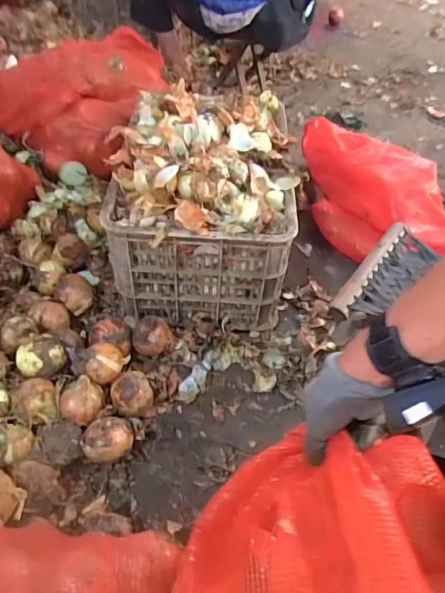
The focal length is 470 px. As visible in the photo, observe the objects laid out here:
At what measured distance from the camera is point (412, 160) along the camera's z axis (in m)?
1.192

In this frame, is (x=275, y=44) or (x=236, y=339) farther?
(x=275, y=44)

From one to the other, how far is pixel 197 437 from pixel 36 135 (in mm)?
843

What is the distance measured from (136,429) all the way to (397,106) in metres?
1.487

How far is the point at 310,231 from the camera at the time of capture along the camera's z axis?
48.15 inches

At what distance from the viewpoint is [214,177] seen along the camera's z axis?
84.4 cm

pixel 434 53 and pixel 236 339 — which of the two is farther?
pixel 434 53

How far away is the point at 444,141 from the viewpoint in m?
1.567

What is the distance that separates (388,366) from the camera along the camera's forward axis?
1.334 feet

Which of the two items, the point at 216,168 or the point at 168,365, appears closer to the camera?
the point at 216,168

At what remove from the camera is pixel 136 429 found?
83.8cm

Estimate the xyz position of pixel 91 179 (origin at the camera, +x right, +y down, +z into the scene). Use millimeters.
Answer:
(-333, -296, 1203)

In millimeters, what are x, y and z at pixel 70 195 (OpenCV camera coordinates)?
(-378, -252, 1182)

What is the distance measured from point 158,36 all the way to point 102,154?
2.638 feet

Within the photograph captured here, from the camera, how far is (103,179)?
1.226 m

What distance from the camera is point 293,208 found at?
0.866m

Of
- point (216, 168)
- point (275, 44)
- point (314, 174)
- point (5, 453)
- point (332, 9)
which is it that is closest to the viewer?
point (5, 453)

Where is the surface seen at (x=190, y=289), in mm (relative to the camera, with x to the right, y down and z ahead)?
(-62, -14, 932)

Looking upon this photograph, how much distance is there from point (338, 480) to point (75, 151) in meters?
1.019

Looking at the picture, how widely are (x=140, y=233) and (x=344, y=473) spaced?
53.3cm

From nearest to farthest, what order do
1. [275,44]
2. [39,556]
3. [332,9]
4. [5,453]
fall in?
[39,556] → [5,453] → [275,44] → [332,9]

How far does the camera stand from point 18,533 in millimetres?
618

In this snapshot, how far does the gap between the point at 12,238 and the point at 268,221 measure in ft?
2.011
